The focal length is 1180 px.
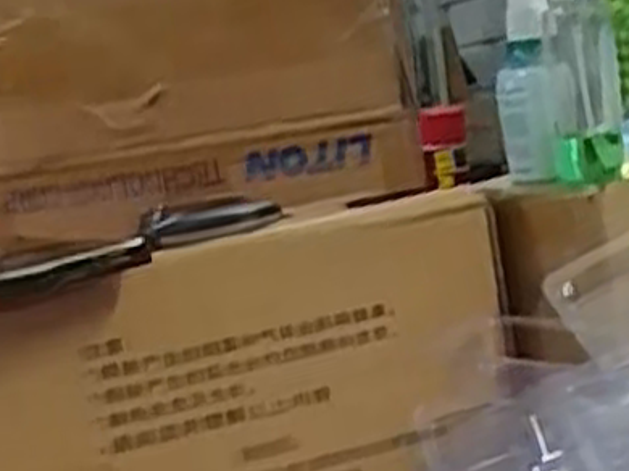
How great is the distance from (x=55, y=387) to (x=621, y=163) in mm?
308

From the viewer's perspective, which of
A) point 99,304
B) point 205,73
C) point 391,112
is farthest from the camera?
point 205,73

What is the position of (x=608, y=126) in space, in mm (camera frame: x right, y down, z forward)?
(153, -57, 629)

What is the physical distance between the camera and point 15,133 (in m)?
0.911

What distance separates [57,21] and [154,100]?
9.1cm

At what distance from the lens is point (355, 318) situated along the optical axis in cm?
61.2

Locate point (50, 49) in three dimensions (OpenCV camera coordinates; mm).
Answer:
(-198, -140, 883)

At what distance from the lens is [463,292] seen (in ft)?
2.063

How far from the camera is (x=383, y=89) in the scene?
822 millimetres

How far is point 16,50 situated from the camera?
0.886 meters

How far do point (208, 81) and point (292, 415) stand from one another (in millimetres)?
347

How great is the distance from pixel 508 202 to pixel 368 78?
0.211 meters

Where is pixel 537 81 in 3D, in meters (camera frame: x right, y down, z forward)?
(0.120, -0.083, 0.648)

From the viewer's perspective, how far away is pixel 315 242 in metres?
0.609

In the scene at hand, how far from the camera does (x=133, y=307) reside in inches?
21.60

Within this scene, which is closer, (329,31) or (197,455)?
(197,455)

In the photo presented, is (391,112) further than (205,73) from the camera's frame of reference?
No

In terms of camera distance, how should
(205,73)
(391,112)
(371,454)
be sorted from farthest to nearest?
(205,73) > (391,112) > (371,454)

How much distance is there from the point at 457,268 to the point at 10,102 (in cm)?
41.7

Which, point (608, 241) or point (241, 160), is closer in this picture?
point (608, 241)

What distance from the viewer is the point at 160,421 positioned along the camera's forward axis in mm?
577

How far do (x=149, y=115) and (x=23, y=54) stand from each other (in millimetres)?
105

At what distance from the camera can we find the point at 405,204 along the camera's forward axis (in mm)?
637
